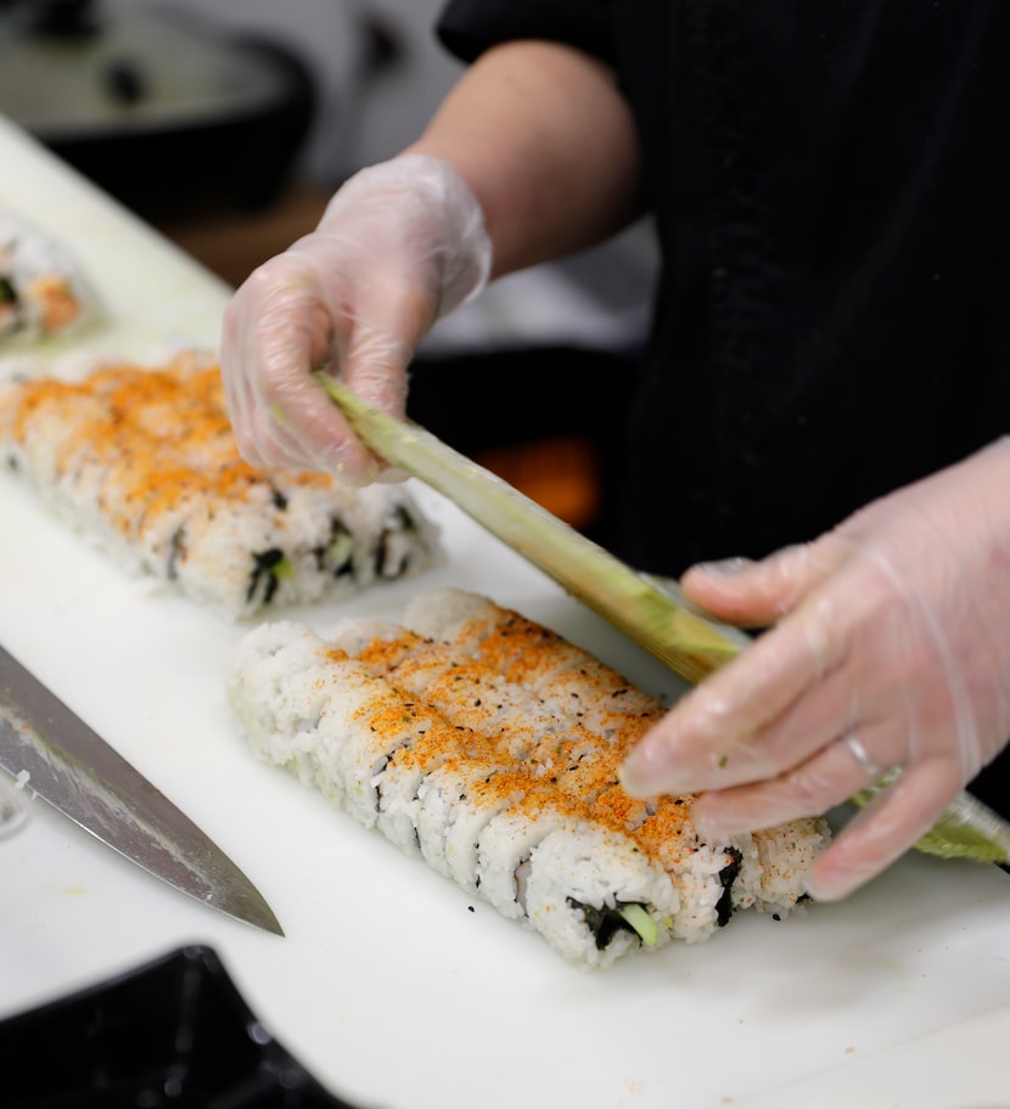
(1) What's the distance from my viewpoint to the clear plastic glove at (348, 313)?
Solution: approx. 29.3 inches
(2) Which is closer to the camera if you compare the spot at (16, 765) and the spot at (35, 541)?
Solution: the spot at (16, 765)
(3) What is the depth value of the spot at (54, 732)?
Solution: approx. 26.8 inches
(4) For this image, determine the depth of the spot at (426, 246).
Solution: approx. 30.1 inches
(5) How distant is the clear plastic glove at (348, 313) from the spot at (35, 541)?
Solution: approx. 6.5 inches
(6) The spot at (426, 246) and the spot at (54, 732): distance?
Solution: approx. 9.0 inches
